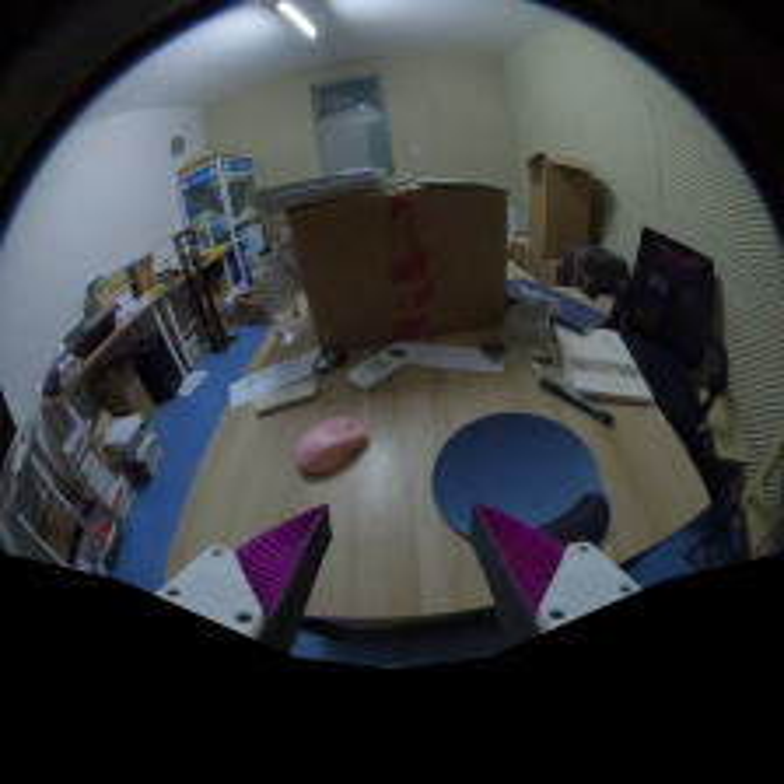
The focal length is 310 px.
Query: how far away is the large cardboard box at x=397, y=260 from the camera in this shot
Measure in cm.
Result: Approximately 53.0 centimeters
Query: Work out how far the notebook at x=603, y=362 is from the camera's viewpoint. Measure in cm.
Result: Approximately 49.2 centimeters
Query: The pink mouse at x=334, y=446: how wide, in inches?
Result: Approximately 2.7 inches
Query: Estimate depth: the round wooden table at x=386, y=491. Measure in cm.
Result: Approximately 36.7 centimeters
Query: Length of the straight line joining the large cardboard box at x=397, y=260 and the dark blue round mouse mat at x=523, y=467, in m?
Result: Approximately 0.411 meters
